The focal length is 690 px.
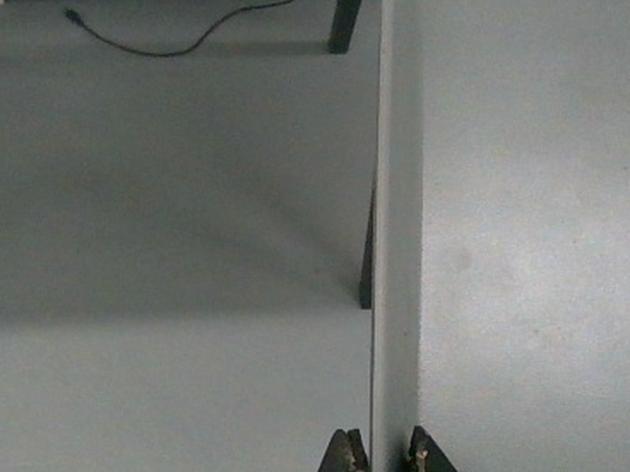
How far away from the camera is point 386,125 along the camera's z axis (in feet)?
0.38

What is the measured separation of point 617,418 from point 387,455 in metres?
0.04

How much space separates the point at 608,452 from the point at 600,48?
7.3 cm

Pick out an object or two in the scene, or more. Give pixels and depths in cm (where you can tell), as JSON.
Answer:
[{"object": "cable", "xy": [177, 53]}, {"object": "tray", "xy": [601, 214], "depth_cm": 11.9}]

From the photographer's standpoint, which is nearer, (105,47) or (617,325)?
(617,325)

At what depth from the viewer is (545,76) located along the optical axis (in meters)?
0.13

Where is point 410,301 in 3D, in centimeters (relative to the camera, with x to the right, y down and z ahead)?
(1.5, 1.0, 10.9)

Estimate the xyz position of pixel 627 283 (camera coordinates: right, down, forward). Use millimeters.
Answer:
(52, 8, 115)

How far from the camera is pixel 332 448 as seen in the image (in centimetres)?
8.5

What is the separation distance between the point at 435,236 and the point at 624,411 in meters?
0.04

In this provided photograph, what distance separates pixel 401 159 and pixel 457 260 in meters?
0.02

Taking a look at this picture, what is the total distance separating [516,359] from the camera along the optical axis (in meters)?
0.11

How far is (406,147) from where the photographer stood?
4.68 inches

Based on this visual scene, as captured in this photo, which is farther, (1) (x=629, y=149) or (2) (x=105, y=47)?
(2) (x=105, y=47)

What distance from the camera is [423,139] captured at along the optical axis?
123mm

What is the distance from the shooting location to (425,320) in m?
0.11

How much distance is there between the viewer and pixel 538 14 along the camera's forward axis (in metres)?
0.13

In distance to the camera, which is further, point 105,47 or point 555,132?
point 105,47
